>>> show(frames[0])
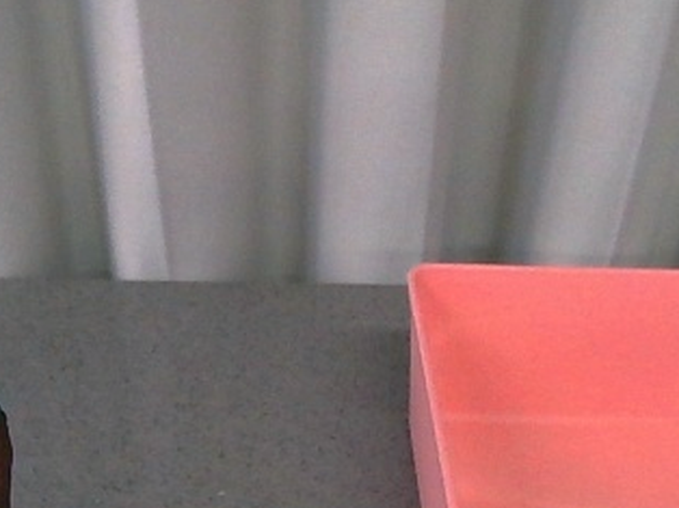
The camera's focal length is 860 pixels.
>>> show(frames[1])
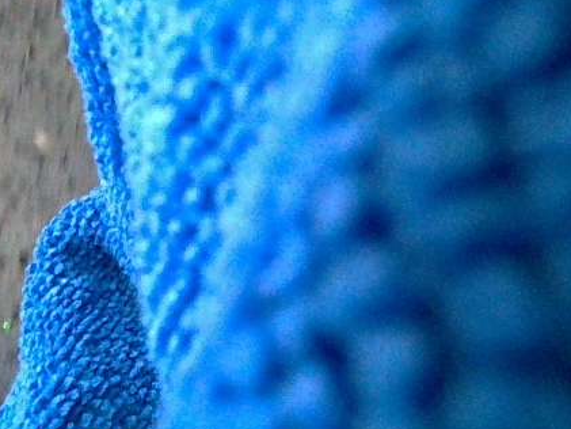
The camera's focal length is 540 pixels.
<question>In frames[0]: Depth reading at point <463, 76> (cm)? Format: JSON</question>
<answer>{"result_cm": 60}</answer>
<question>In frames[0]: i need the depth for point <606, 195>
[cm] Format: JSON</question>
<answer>{"result_cm": 62}</answer>
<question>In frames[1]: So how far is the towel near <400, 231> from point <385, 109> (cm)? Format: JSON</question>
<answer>{"result_cm": 1}</answer>
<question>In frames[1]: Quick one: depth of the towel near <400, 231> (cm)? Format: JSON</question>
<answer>{"result_cm": 5}</answer>
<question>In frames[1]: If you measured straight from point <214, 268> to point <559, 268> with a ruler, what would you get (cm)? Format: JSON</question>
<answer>{"result_cm": 3}</answer>
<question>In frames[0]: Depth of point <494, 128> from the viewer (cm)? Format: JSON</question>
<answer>{"result_cm": 64}</answer>
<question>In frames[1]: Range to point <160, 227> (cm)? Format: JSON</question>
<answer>{"result_cm": 5}</answer>
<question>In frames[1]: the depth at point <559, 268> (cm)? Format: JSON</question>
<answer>{"result_cm": 4}</answer>
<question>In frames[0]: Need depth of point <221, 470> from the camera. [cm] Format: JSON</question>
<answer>{"result_cm": 48}</answer>
